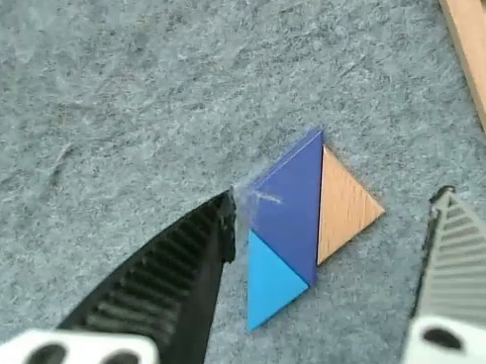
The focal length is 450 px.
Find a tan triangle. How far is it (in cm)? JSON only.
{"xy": [345, 208], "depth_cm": 17.0}
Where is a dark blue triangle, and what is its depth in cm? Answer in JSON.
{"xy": [289, 198], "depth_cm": 17.1}
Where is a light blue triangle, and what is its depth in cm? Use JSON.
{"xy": [270, 281], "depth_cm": 18.0}
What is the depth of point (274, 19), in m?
0.165
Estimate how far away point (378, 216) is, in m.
0.171
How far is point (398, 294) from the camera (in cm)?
18.6
